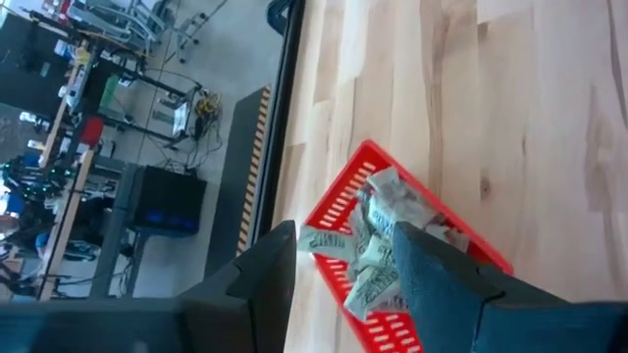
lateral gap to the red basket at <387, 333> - right: 43 mm
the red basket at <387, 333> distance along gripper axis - 89 mm
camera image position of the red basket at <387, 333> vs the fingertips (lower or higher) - lower
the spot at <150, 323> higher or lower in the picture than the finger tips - lower
